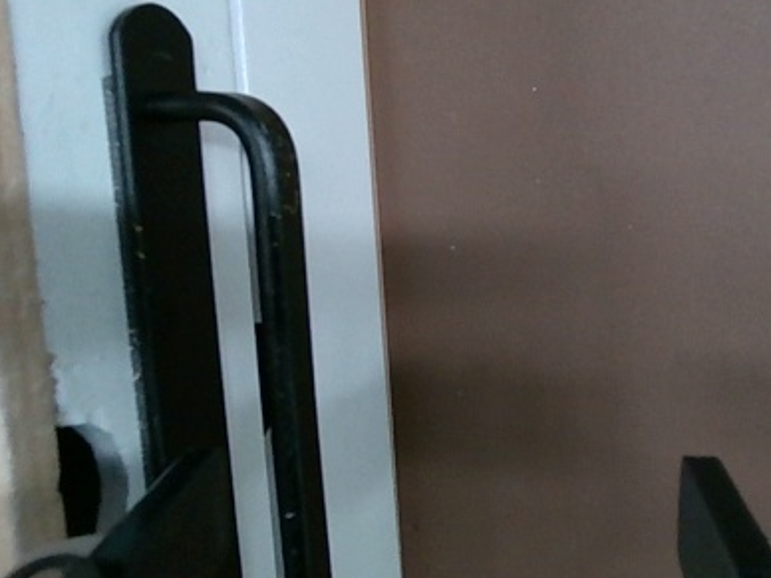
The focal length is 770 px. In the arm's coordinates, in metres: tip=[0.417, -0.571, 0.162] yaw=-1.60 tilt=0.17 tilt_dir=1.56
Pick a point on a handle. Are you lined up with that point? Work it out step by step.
Handle: pixel (150, 36)
Where the gripper would land: (548, 316)
Error right in the picture: about -0.072 m
Error up in the picture: about 0.101 m
Picture right, in the arm's axes = (cos(yaw), sin(yaw)) = (cos(-1.60), sin(-1.60)) = (-0.029, -1.000)
Picture up, in the arm's axes = (-sin(yaw), cos(yaw)) = (1.000, -0.029)
Move = error right * picture right + error up * picture up = -0.072 * (-0.029, -1.000) + 0.101 * (1.000, -0.029) = (0.103, 0.069) m
New position = tip + move = (0.417, -0.571) + (0.103, 0.069) = (0.520, -0.502) m
Distance to move = sqrt(0.103^2 + 0.069^2) = 0.124 m
Lined up (within 0.02 m)? 0.124 >= 0.02, so no
